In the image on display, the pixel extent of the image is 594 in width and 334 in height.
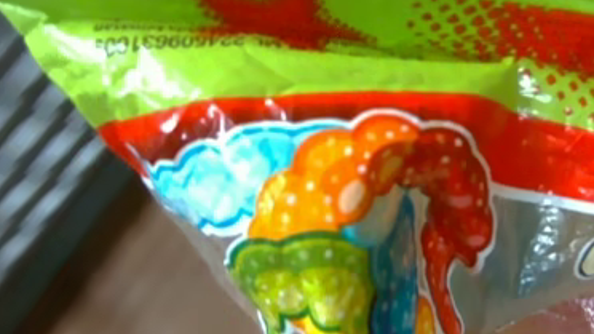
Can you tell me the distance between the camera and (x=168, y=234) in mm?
370

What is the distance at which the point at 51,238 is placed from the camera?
0.37 m

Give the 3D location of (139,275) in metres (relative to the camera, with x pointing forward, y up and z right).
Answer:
(0.370, -0.073, -0.104)

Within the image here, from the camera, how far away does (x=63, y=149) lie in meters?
0.33

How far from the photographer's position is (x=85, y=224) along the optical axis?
386 mm

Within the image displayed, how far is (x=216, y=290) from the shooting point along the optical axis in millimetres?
340

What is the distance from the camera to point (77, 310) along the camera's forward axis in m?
0.39

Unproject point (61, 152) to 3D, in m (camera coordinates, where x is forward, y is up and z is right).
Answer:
(0.330, 0.009, -0.138)

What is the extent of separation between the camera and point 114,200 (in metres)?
0.40

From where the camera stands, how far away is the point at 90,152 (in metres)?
0.34
